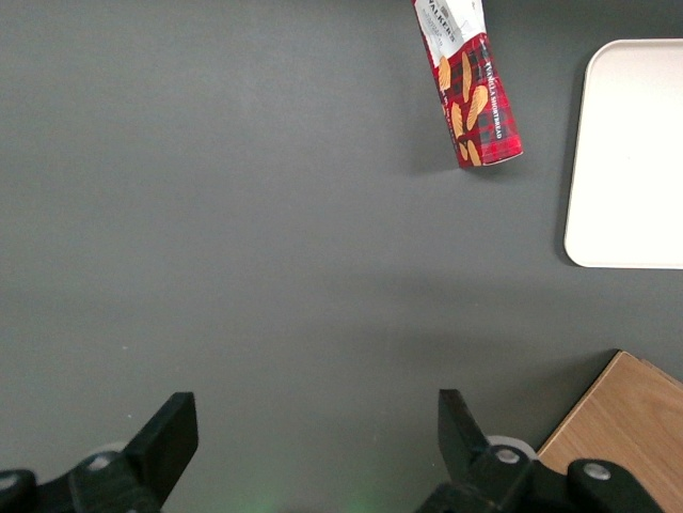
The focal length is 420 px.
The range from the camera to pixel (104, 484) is 94 mm.
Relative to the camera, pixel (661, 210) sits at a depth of 516 mm.
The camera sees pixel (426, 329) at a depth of 568 mm.
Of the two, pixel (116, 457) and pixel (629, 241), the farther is pixel (629, 241).
